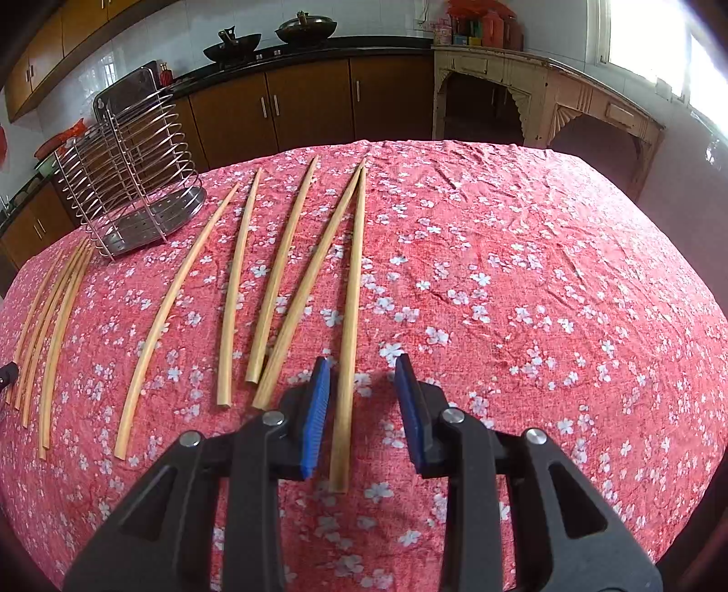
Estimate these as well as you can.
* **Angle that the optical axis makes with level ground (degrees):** 50
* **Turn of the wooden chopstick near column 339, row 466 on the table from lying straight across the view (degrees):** 88
